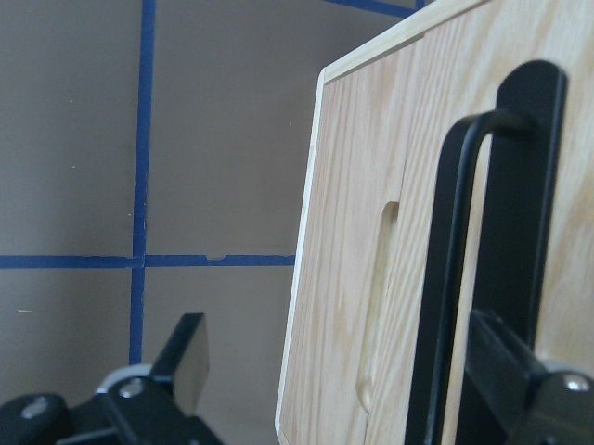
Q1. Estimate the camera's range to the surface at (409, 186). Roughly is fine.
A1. 0.23 m.

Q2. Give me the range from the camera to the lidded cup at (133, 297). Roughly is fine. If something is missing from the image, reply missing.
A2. missing

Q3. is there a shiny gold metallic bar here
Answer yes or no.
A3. No.

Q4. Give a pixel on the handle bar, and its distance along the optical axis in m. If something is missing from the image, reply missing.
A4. (445, 279), 0.15 m

